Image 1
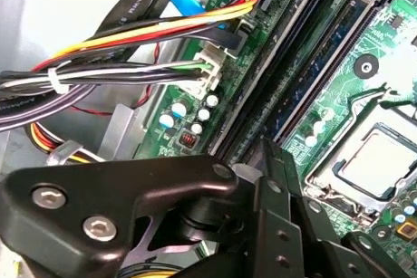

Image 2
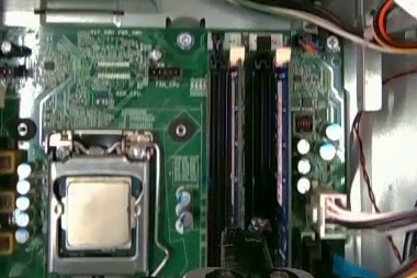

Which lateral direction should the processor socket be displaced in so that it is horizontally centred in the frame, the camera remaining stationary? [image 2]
Right

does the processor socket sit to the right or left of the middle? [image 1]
Right

